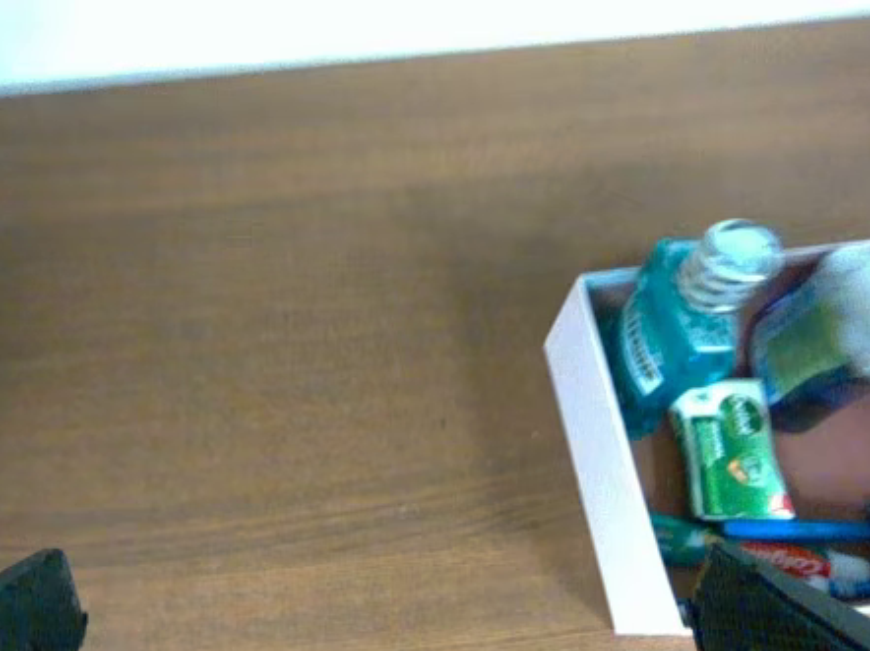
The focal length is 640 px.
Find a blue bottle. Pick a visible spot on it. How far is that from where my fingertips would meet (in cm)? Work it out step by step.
Where the fingertips would meet: at (384, 581), depth ≈ 9.5 cm
Blue bottle: at (672, 333), depth ≈ 31.1 cm
Ahead = object depth − fingertip depth = 31.1 − 9.5 = 21.6 cm
Right of the fingertips ≈ 13.8 cm
Down from the fingertips ≈ -4.5 cm
Distance = √(ahead² + right² + down²) = √(21.6² + 13.8² + (-4.5)²) = 26.0 cm
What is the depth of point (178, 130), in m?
0.526
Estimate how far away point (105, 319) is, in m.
0.455
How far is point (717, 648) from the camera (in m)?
0.089
